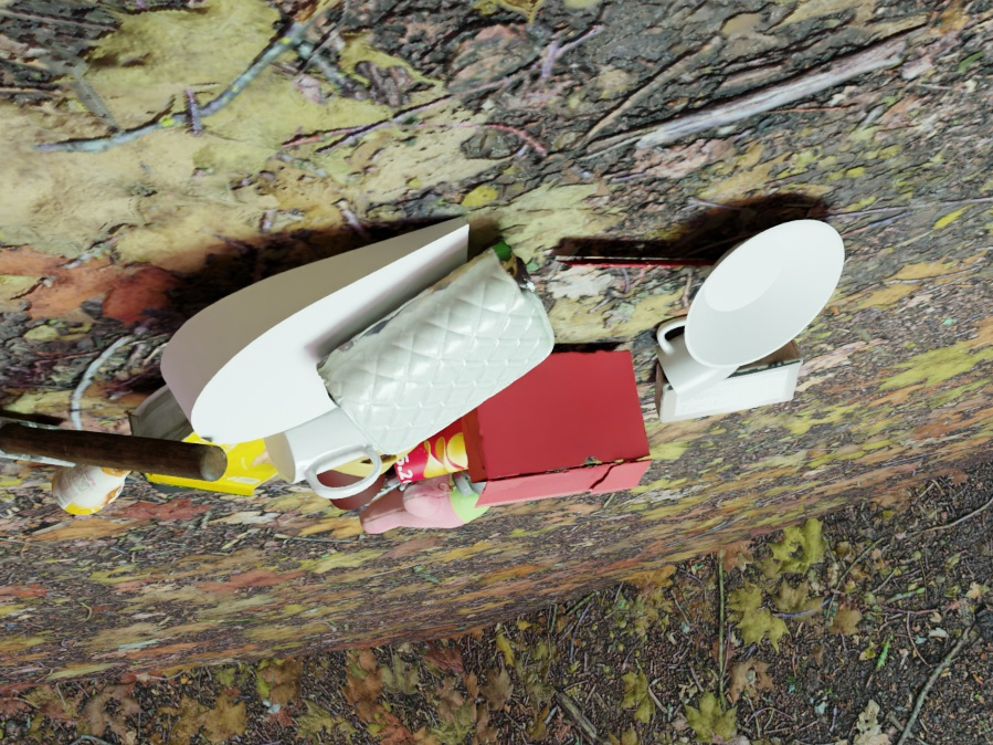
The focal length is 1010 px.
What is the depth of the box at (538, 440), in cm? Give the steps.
Edge pixels: (450, 427), (645, 428)
Real span ≈ 23.1 cm
Apparent span = sqrt((645 - 450)^2 + (428 - 427)^2) = 195 px
Depth = focal length * real span / apparent span = 1010 * 23.1 / 195 = 119.6 cm
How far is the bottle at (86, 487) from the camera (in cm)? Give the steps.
Edge pixels: (52, 483), (124, 483)
Real span ≈ 7.9 cm
Apparent span = 124 - 52 = 72 px
Depth = focal length * real span / apparent span = 1010 * 7.9 / 72 = 110.8 cm
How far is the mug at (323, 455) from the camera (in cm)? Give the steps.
Edge pixels: (281, 477), (368, 439)
Real span ≈ 8.9 cm
Apparent span = sqrt((368 - 281)^2 + (477 - 439)^2) = 95 px
Depth = focal length * real span / apparent span = 1010 * 8.9 / 95 = 94.6 cm
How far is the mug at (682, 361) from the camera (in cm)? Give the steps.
Edge pixels: (660, 323), (716, 382)
Real span ≈ 9.3 cm
Apparent span = sqrt((716 - 660)^2 + (382 - 323)^2) = 81 px
Depth = focal length * real span / apparent span = 1010 * 9.3 / 81 = 116.0 cm
